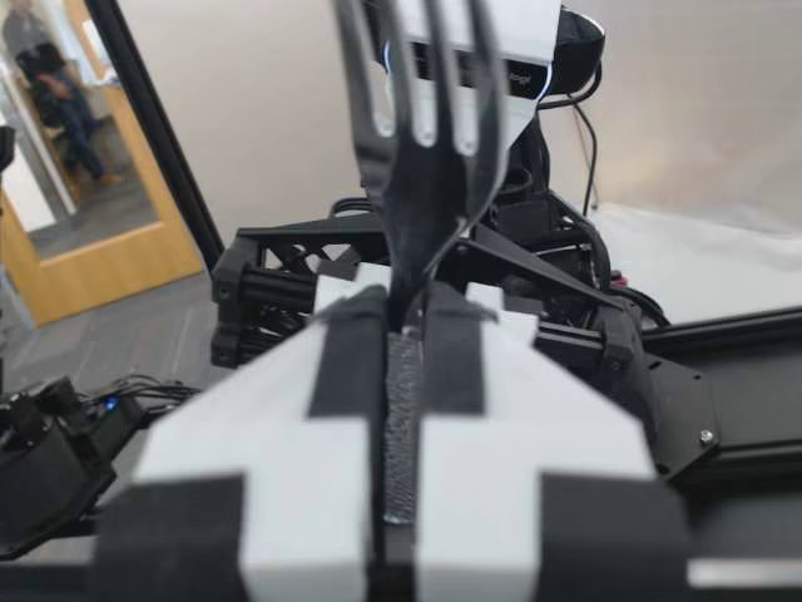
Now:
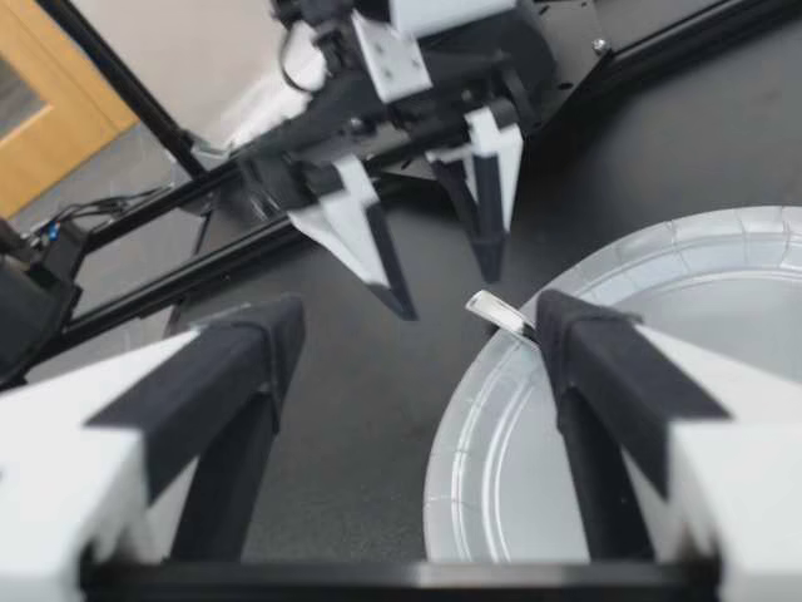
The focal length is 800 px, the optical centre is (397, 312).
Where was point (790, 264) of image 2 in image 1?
out of view
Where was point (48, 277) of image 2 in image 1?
[89, 450]
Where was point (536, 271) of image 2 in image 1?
out of view
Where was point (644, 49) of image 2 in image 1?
[753, 456]
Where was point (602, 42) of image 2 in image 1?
[710, 434]
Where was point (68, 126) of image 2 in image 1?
[171, 245]
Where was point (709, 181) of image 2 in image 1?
out of view
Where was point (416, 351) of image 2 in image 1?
out of view
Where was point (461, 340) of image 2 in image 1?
out of view
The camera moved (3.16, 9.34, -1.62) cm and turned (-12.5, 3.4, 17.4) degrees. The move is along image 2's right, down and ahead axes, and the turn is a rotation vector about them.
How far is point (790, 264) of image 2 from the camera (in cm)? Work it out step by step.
Same point in image 1: out of view, so can't triangulate
Estimated depth: about 37.9 cm
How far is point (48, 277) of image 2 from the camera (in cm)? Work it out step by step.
Same point in image 1: (89, 450)
Lens distortion: small
Corrected for the turn = (89, 450) rotated by (12.5, -3.4, -17.4) degrees = (72, 370)
Disparity in y = 370 - 277 = 93 px
Pixels from centre = 370 - 312 = 58 px
Depth = (focal length * move down - pixels from centre * move ahead) / disparity = (800 * 9.34 - 58 * (-1.62)) / 93 = (7472 - (-93.96)) / 93 = 7565.96 / 93 = 81.4 cm
